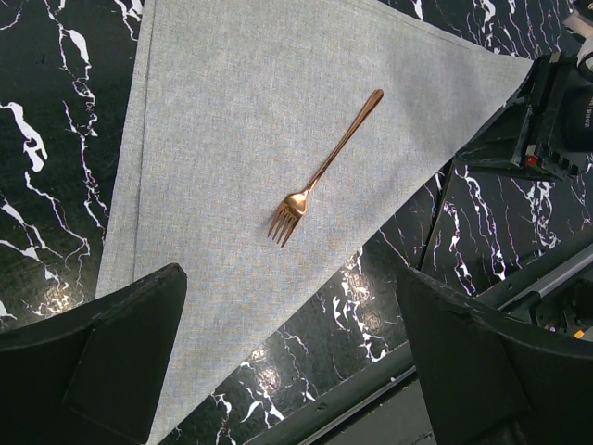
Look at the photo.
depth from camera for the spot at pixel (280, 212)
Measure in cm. 34.1cm
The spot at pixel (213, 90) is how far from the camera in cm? 32.2cm
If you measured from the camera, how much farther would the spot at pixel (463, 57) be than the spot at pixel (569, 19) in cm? 12.2cm
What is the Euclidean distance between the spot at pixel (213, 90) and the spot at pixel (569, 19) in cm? 33.3cm
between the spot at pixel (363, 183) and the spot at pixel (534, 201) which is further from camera the spot at pixel (534, 201)
